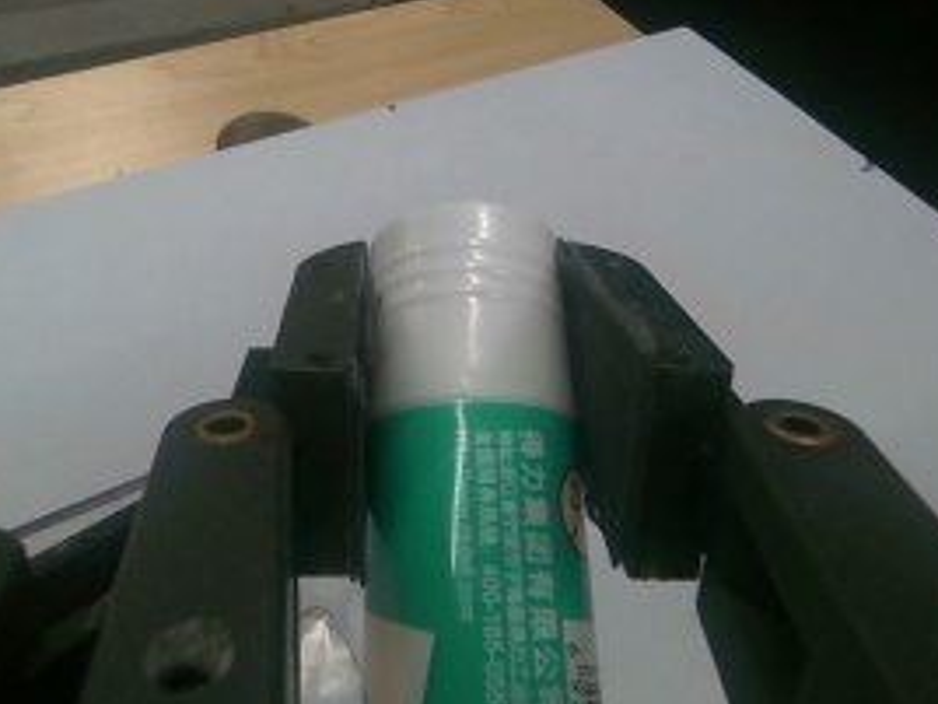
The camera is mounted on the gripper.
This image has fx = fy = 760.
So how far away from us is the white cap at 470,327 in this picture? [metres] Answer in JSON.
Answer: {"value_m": 0.093}
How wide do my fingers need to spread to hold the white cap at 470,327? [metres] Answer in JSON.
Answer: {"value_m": 0.023}
